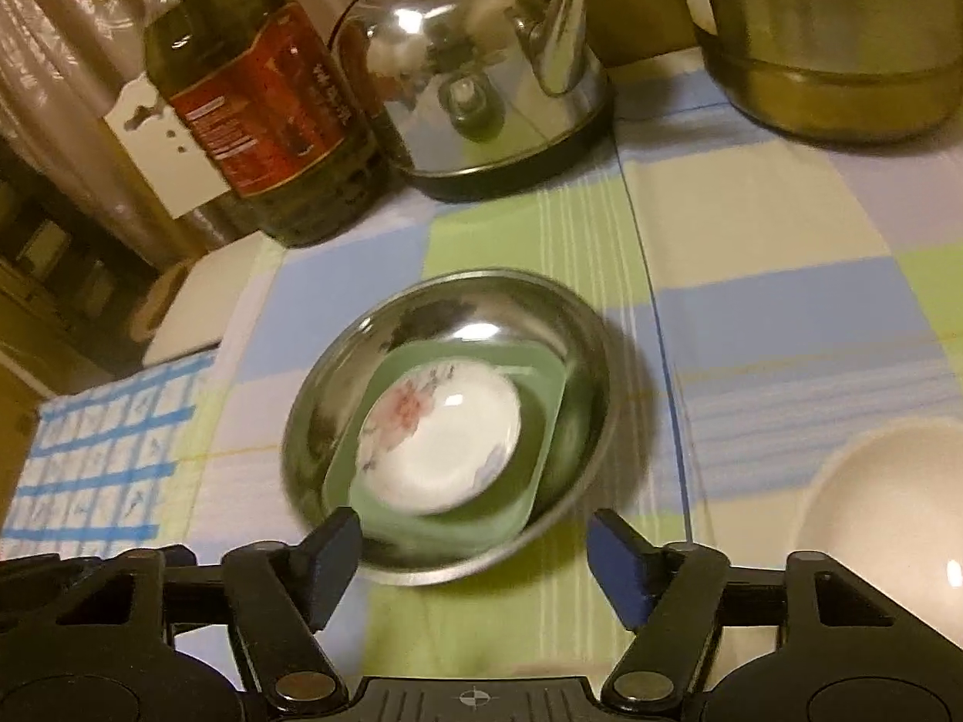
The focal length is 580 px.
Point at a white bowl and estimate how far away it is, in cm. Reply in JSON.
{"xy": [438, 438], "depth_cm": 35.1}
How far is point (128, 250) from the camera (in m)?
1.967
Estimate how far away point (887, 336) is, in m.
0.267
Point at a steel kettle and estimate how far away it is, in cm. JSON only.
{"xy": [476, 80], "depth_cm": 41.4}
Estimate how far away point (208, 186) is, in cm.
134.7
